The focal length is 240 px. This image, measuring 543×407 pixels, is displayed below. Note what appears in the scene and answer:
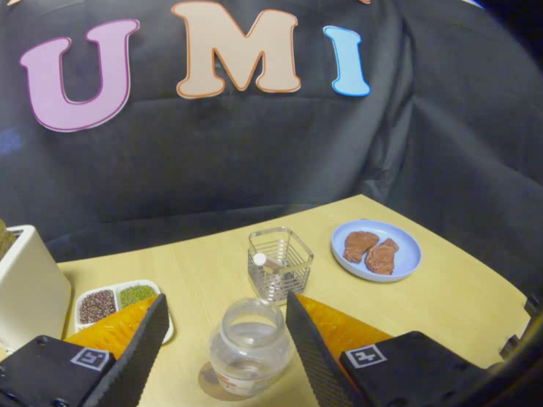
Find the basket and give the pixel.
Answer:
(280, 263)

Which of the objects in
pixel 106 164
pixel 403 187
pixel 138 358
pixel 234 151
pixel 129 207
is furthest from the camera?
pixel 403 187

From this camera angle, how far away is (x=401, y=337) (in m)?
0.07

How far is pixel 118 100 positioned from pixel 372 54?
2.981 feet

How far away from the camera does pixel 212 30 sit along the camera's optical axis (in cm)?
40.8

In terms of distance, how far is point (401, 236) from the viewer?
1.665ft

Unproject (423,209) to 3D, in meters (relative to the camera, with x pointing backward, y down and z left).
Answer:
(-0.962, 0.030, -0.715)

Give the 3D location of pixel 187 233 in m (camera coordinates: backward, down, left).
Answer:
(-0.588, 0.088, 0.215)

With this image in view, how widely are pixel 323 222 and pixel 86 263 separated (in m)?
0.53

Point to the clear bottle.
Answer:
(249, 347)

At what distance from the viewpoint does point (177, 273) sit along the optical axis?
36.5cm

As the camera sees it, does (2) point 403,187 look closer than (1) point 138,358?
No

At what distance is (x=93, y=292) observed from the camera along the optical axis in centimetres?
27.5

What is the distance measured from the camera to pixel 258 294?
339 mm

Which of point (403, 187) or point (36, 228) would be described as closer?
point (36, 228)

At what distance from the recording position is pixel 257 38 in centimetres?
47.0

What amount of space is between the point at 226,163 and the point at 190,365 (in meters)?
0.49

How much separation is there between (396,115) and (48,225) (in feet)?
4.27

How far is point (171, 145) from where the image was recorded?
486mm
